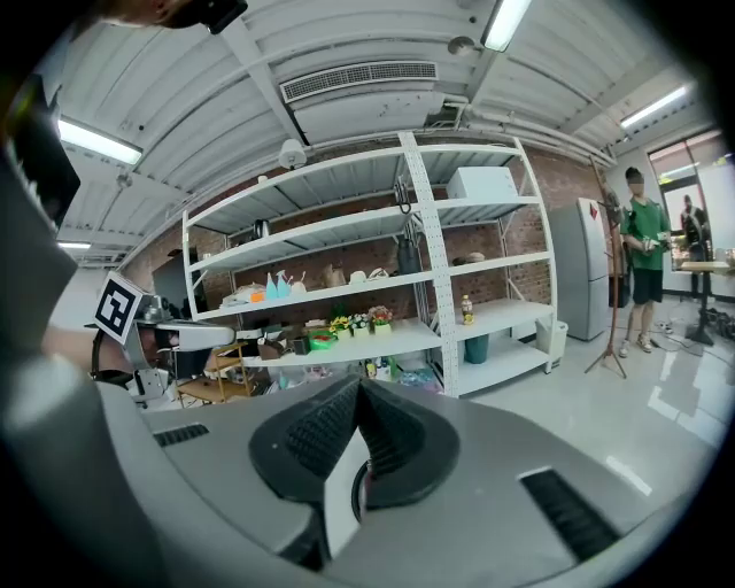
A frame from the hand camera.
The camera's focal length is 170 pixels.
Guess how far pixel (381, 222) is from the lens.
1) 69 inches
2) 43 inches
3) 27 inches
2)

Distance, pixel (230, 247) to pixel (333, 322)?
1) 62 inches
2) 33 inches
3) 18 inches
1)

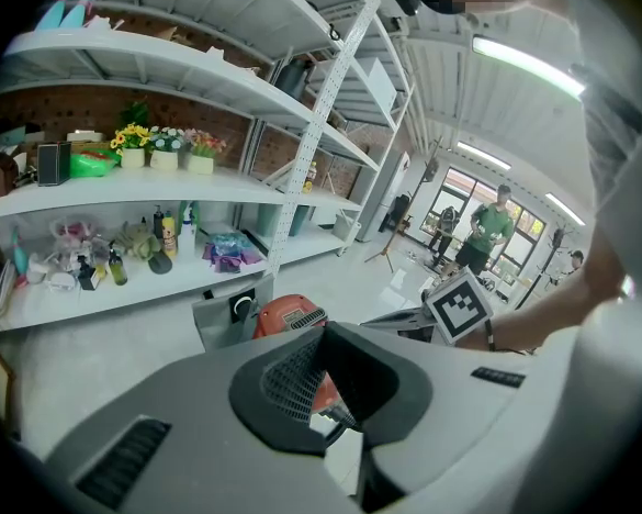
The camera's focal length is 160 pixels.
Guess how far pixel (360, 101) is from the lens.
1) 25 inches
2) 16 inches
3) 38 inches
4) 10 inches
3)

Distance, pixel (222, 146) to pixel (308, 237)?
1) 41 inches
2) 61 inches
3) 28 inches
1)

